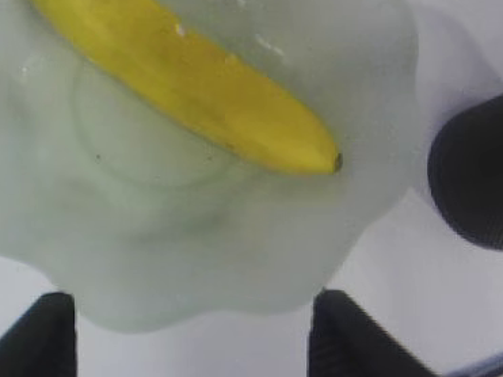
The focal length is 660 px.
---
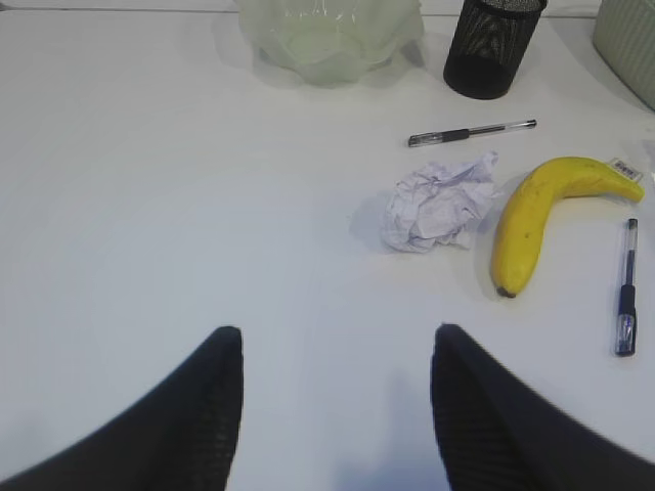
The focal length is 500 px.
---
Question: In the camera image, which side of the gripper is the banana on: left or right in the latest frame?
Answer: right

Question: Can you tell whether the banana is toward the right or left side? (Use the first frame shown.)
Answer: left

